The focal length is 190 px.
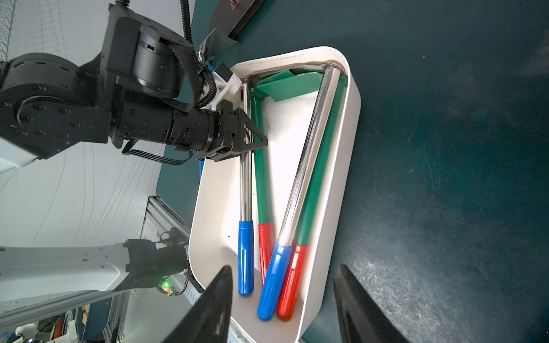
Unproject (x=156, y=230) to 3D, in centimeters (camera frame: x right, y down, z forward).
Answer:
(-37.0, 17.7, 59.0)

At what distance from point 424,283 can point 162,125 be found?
0.34 m

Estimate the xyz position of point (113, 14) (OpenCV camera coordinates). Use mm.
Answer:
(-151, -133, 177)

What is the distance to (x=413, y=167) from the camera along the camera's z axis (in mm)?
234

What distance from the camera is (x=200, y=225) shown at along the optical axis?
0.37 m

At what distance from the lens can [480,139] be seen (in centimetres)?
20.2

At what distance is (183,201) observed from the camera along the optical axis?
536 millimetres

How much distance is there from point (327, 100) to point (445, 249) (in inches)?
8.21

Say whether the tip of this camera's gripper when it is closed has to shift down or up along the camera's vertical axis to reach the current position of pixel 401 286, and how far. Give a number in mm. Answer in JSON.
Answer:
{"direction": "down", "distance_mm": 80}

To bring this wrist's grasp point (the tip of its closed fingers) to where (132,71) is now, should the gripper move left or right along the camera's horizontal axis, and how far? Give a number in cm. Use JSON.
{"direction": "left", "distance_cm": 14.2}

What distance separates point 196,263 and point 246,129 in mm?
257

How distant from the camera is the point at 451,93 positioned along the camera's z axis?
221mm

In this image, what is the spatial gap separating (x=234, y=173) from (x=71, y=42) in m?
0.51

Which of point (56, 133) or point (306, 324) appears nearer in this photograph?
point (56, 133)

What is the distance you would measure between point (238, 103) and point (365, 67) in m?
0.20

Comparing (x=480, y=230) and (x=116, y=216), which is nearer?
(x=480, y=230)

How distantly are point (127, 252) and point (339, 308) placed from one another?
0.43 meters

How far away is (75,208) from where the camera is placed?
0.52m

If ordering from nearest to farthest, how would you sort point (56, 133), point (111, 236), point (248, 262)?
point (56, 133), point (248, 262), point (111, 236)

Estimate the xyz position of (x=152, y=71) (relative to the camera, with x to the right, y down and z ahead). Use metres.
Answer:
(-0.126, -0.092, 0.195)

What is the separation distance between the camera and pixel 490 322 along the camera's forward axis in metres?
0.18

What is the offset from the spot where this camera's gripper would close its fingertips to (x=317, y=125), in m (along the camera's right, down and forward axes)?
(0.054, -0.105, 0.165)

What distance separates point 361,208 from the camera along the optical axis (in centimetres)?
26.4

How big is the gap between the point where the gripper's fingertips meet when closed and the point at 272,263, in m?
0.20

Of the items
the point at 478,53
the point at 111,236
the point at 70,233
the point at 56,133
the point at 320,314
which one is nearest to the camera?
the point at 56,133

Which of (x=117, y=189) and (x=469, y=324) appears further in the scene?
(x=117, y=189)

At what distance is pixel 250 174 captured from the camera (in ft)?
1.13
